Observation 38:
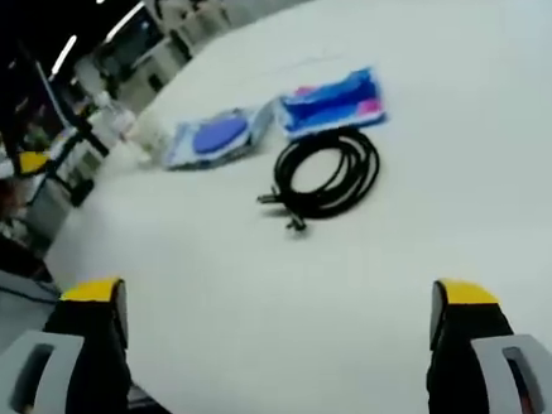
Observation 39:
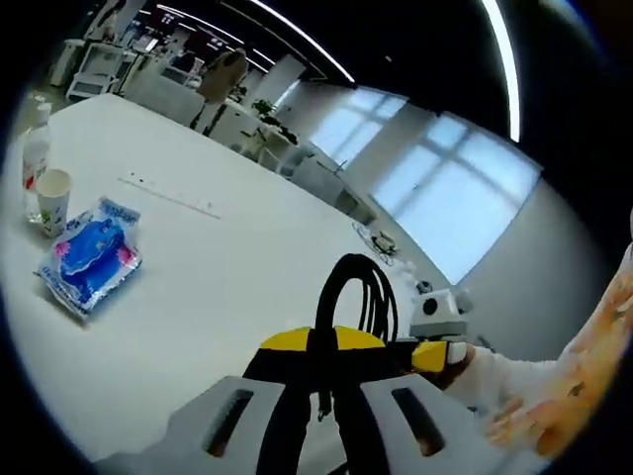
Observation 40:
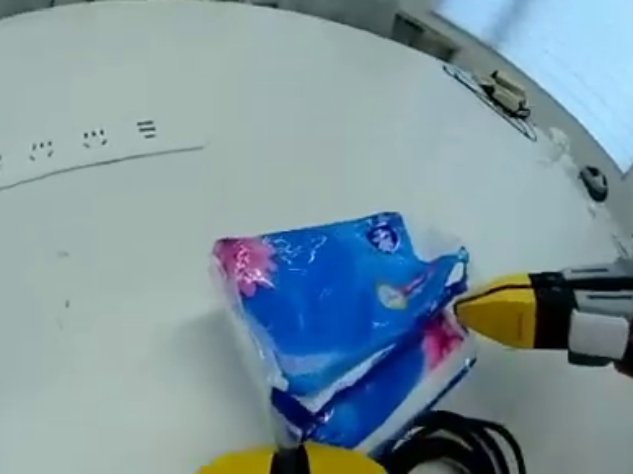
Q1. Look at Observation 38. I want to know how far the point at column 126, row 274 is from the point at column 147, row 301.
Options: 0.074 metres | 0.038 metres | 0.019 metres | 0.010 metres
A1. 0.074 metres

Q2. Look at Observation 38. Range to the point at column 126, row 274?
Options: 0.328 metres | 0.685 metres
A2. 0.328 metres

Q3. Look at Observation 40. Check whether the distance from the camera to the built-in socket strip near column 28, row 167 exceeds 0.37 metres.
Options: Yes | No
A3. No

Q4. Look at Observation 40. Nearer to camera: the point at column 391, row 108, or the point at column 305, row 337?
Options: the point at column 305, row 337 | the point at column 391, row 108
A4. the point at column 305, row 337

